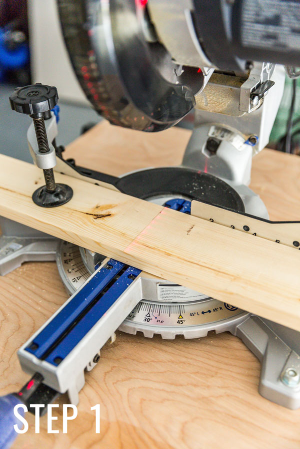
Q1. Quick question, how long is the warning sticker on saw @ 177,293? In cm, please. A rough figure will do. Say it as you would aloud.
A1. Five centimetres

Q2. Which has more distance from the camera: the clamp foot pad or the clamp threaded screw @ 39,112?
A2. The clamp foot pad

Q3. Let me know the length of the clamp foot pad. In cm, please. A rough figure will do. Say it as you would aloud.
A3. Five centimetres

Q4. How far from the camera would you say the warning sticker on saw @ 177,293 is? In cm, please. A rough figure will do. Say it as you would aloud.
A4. Sixty-eight centimetres

